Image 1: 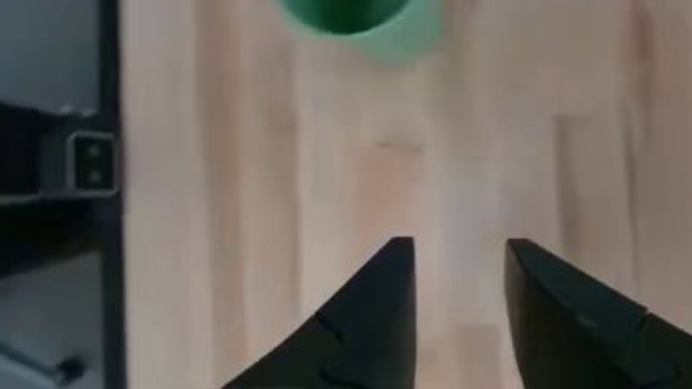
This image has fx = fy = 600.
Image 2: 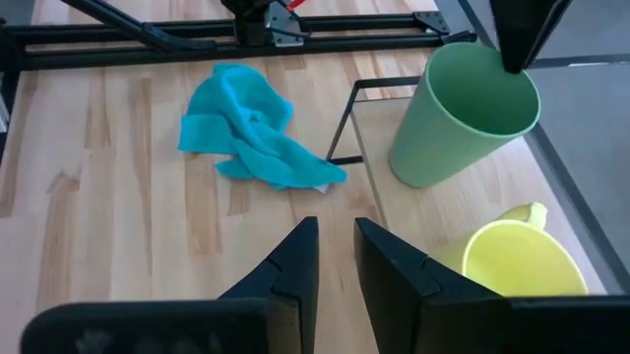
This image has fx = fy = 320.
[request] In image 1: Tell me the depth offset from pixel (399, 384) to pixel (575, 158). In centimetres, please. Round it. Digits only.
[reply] 30
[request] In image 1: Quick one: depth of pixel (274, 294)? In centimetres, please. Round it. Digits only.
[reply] 44
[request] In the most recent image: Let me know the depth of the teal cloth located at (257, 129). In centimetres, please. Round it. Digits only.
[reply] 45
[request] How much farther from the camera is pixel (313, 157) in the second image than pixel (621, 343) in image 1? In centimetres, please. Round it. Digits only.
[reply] 40
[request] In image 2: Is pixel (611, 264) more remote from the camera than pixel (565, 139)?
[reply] Nope
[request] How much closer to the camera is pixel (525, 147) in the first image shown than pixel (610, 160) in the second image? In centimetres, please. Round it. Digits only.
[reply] 133
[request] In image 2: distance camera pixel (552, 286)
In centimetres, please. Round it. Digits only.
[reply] 22
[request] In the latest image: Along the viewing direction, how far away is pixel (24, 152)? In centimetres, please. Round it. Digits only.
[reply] 43
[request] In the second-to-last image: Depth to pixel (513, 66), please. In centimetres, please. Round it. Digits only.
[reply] 39
